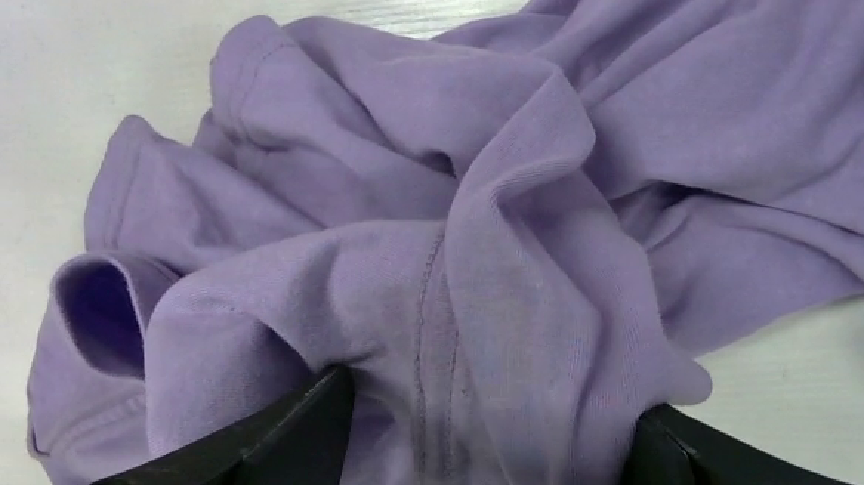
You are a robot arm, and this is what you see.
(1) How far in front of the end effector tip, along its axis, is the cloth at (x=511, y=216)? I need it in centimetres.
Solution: Approximately 1.3 cm
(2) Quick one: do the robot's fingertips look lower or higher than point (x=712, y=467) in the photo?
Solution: Higher
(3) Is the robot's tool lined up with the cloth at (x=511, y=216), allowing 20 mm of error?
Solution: Nope
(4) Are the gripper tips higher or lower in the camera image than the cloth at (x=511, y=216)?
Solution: Lower
